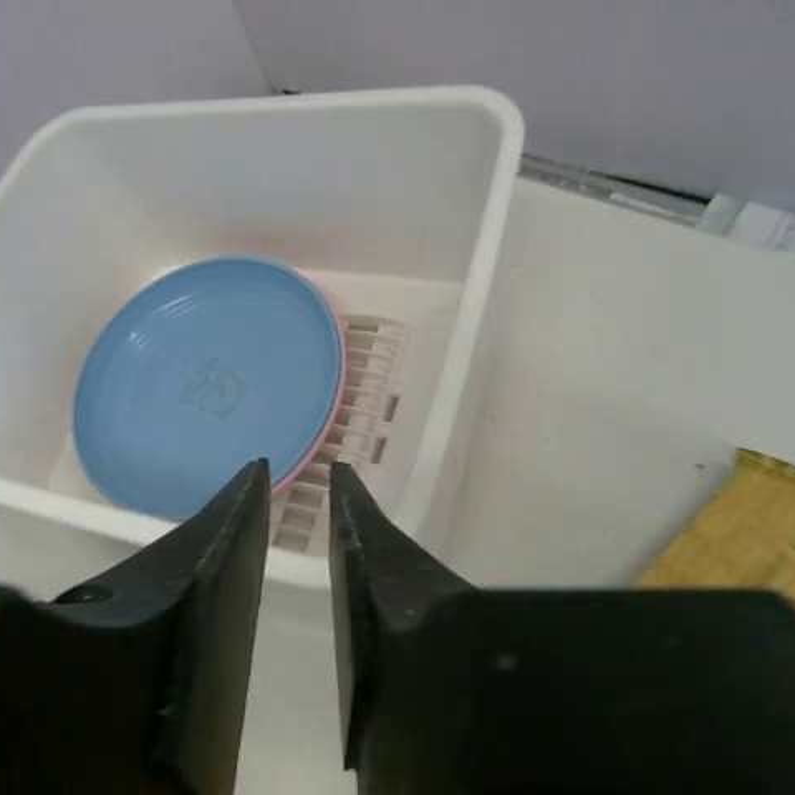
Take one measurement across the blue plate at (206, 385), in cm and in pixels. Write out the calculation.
True size ≈ 20.4 cm
Edge pixels: (75, 434), (340, 334)
Size in the image = √((340 - 75)² + (434 - 334)²) = 283 px
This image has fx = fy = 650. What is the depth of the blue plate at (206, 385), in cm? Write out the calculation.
Distance from the camera = focal length · true size / size in the image = 650 · 20.4 / 283 = 46.9 cm
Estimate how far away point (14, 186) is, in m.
0.443
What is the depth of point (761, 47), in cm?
38.0
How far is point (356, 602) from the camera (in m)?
0.077
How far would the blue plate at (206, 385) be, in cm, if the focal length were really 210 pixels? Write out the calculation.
Distance from the camera = focal length · true size / size in the image = 210 · 20.4 / 283 = 15.1 cm
